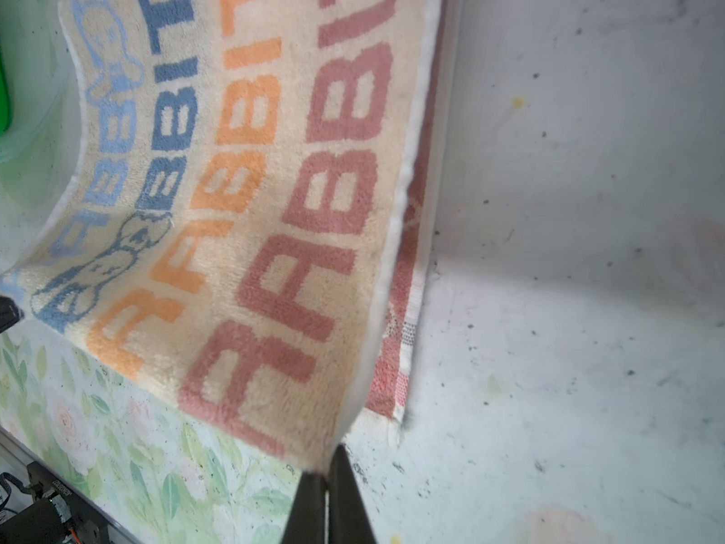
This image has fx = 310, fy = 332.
Given point (41,196) and point (329,161), return the one farther from the camera.
Options: point (41,196) | point (329,161)
point (41,196)
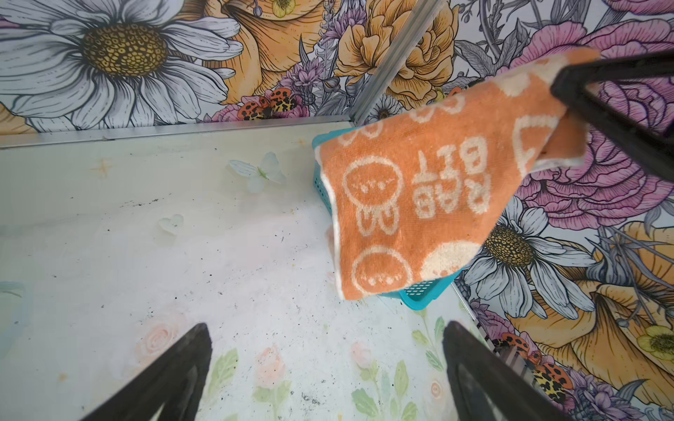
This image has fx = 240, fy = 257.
Given point (516,50) and point (207,314), return the one farther from the camera.
Options: point (516,50) | point (207,314)
point (516,50)
